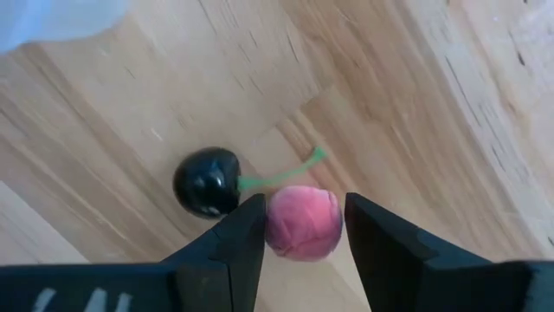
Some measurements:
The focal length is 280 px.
From the camera's view, would pushing the pink ball on its left side make it slide toward the dark cherry at x=209, y=172?
Answer: No
If a strip of tape covers one side edge of the picture far enough to hide the pink ball but not the dark cherry at x=209, y=172, which edge is it on: right or left?
Answer: Right
